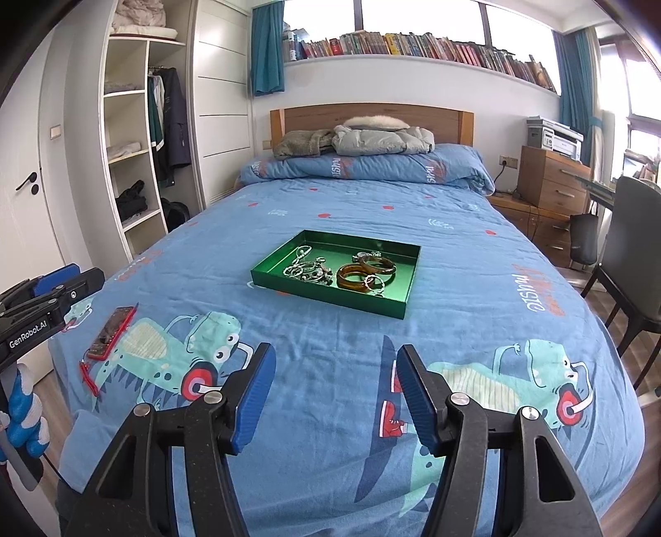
Is the distance from the camera to the point at <372, 274> greater than the distance to the point at <165, 172>?

No

Looking at this photo, is the point at <395, 128> farther from the camera than the point at <367, 360>?

Yes

Which is further off, the point at <527, 168> or the point at <348, 231>? Use a full sentence.

For the point at <527, 168> versus the point at <348, 231>, the deeper object is the point at <527, 168>.

Along the viewing direction, how far away is the point at <524, 115>? Round it. Tell me briefly.

The point at <524, 115> sits 49 inches from the camera.

